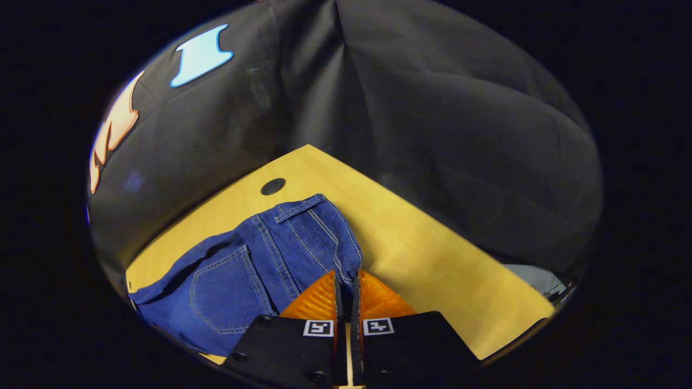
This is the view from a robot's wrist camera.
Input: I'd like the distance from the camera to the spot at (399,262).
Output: 6.7 inches
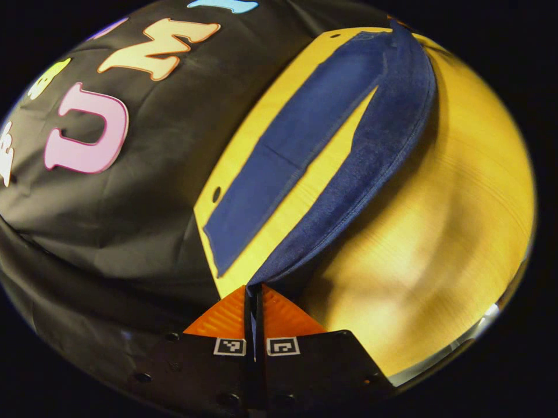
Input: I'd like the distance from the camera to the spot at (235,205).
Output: 18.4 inches
